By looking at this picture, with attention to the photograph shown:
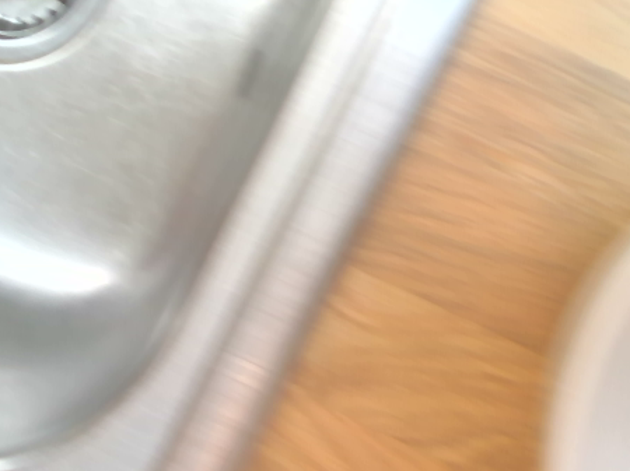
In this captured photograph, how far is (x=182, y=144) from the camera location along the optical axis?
18.56 inches

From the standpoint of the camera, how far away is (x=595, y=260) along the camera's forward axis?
1.047 feet

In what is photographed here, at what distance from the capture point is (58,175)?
47.1 centimetres

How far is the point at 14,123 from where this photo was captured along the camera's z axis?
0.468m

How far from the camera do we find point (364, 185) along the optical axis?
0.309 m

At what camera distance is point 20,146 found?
1.539 feet

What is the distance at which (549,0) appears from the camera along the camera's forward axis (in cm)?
30.4

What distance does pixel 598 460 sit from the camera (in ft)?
0.994

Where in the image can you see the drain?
(0,10)
